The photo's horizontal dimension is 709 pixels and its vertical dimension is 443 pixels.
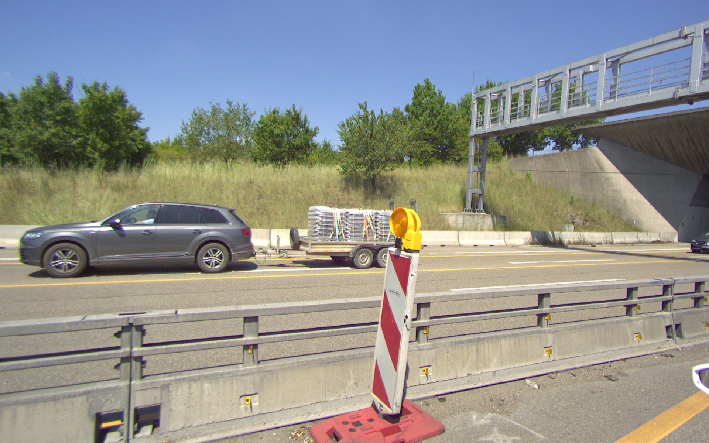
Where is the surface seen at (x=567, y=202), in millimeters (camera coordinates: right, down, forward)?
(18218, -1793, 31553)

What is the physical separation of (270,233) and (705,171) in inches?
1568

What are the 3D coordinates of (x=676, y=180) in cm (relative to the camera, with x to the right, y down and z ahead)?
(2853, -372, 3251)

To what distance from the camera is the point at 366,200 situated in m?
24.2

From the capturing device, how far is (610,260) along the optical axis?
14.3 m

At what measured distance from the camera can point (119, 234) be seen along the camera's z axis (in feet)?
27.1

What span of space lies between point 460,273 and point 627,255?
1176 centimetres

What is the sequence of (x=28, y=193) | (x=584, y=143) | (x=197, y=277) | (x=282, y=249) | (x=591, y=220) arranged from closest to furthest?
(x=197, y=277)
(x=282, y=249)
(x=28, y=193)
(x=591, y=220)
(x=584, y=143)

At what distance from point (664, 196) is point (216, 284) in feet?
128

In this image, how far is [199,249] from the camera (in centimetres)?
904

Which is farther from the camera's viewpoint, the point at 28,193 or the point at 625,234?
the point at 625,234

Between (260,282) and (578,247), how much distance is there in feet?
63.6

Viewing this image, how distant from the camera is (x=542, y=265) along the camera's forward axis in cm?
1223

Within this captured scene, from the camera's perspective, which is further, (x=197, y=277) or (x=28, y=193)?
(x=28, y=193)

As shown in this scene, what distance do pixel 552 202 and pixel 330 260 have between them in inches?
1027

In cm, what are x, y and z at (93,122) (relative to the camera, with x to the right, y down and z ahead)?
(-1431, -528, 1969)

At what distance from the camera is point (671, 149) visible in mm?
31943

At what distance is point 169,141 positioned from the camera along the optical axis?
43.8m

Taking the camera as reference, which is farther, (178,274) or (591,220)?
(591,220)

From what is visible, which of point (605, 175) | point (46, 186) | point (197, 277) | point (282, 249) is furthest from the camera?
point (605, 175)

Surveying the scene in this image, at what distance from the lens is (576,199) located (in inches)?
1277

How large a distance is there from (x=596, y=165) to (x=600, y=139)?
8.56ft

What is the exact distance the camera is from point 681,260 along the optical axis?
14.9 meters
